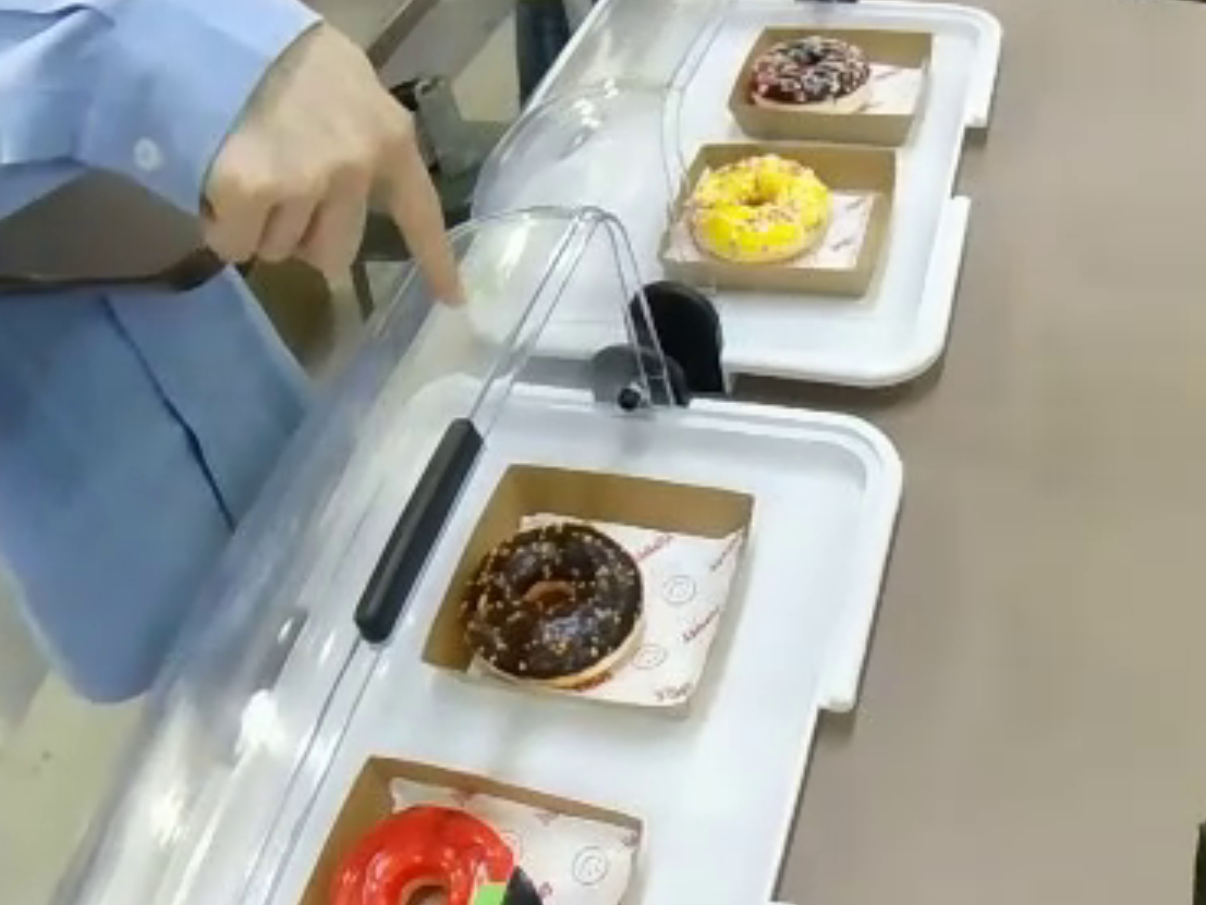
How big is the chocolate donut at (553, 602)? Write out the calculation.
Physical size ≈ 9.3 cm
Edge pixels: (469, 585), (642, 620)
Apparent size = √((642 - 469)² + (620 - 585)²) = 177 px
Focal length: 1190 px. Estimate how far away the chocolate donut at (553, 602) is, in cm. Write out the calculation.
Distance = focal length · physical size / apparent size = 1190 · 9.3 / 177 = 62.5 cm
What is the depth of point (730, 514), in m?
0.63
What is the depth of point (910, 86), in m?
0.93
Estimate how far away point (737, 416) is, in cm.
66.3
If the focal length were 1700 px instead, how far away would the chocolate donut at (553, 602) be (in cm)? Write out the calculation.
Distance = focal length · physical size / apparent size = 1700 · 9.3 / 177 = 89.3 cm
